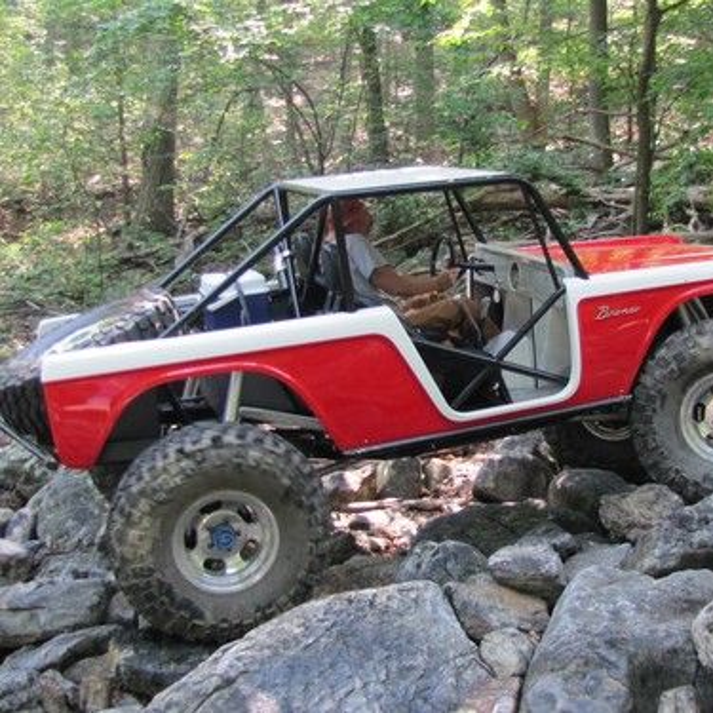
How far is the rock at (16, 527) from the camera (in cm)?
580.5
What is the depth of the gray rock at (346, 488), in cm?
605.5
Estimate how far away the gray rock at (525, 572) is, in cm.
407.0
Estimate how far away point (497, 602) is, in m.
3.908
